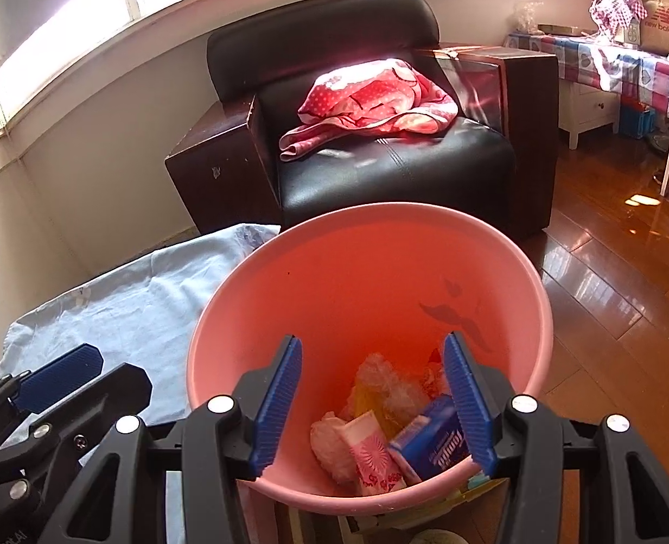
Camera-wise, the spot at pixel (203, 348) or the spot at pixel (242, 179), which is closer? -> the spot at pixel (203, 348)
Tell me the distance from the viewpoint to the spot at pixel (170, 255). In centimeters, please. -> 37.0 cm
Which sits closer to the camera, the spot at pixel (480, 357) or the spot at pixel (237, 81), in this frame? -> the spot at pixel (480, 357)
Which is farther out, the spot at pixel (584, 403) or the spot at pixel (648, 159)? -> the spot at pixel (648, 159)
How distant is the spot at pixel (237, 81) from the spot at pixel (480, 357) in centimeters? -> 106.2 cm
